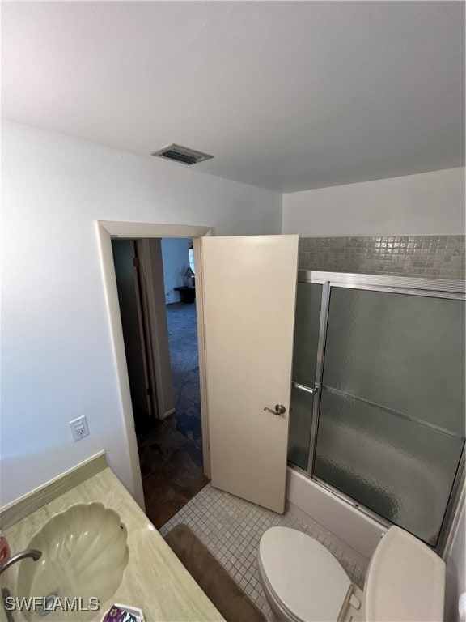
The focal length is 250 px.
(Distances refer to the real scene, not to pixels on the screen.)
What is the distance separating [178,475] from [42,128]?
2.37m

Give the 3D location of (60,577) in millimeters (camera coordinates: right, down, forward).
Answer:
(-721, 1110, 1034)

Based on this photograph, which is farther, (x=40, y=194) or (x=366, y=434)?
(x=366, y=434)

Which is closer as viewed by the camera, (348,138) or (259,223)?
(348,138)

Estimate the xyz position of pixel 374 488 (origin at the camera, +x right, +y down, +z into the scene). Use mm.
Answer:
(872, 1097, 1530)

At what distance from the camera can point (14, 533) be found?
1.04 meters

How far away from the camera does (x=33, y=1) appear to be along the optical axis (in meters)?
0.42

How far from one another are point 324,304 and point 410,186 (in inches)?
36.0

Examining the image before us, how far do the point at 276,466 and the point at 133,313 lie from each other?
192cm

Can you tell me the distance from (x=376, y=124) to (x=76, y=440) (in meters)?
1.85

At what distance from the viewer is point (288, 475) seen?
1.80 meters

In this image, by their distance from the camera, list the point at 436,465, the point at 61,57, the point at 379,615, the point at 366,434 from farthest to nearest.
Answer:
the point at 366,434 > the point at 436,465 > the point at 379,615 > the point at 61,57

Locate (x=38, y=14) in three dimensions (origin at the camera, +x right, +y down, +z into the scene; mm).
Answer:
(-354, -537, 450)

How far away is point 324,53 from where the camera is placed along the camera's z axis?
1.84 ft

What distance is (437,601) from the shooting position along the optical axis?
2.61 ft

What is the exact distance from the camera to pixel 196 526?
1694mm

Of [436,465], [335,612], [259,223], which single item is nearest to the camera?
[335,612]

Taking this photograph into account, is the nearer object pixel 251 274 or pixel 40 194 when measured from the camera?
pixel 40 194

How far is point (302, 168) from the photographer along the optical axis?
1419 mm

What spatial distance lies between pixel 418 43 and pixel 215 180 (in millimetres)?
1201

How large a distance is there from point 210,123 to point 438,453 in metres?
1.83

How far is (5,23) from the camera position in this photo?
1.54ft

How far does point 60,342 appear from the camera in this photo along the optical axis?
3.57 ft
